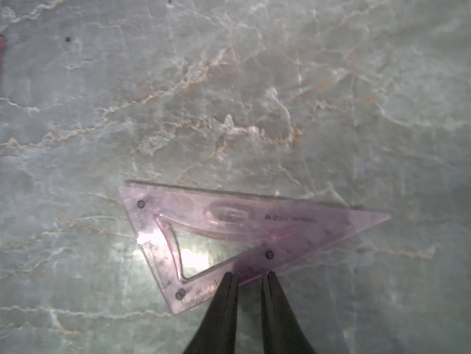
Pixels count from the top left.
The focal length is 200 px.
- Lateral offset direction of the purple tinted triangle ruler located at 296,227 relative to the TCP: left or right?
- It's right for the purple tinted triangle ruler located at 296,227.
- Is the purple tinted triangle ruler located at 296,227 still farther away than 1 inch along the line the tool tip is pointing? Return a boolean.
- False
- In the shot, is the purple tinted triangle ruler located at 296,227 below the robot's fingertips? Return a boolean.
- False.
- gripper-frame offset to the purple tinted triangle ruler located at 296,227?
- Using the gripper's own axes, the move from the fingertips to the purple tinted triangle ruler located at 296,227 is 2.4 cm right, 2.2 cm up and 1.4 cm forward.
